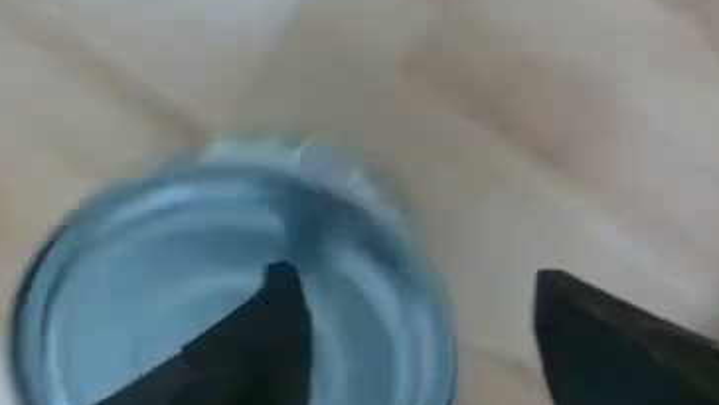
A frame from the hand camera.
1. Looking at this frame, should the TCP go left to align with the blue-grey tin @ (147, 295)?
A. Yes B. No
A
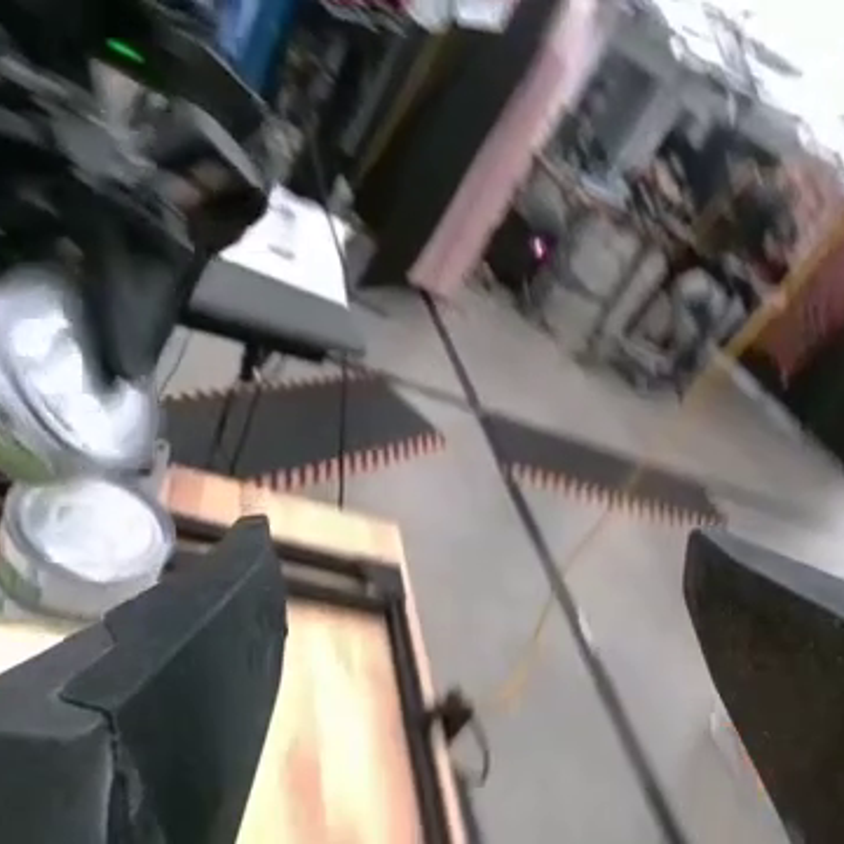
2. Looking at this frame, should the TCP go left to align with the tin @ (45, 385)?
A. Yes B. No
A
